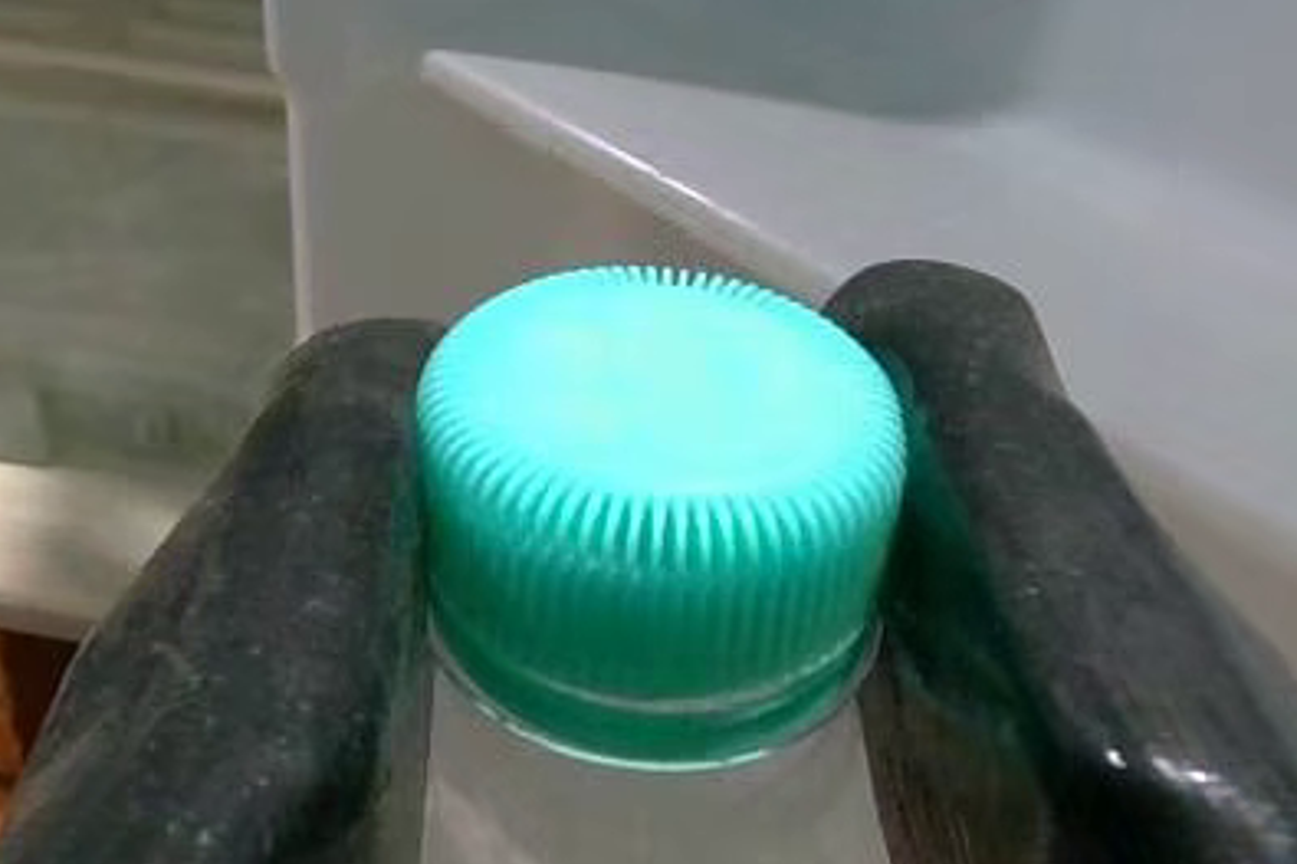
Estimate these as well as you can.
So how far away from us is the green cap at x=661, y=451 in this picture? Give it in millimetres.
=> 73 mm.
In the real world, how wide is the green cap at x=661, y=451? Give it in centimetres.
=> 2.6 cm.
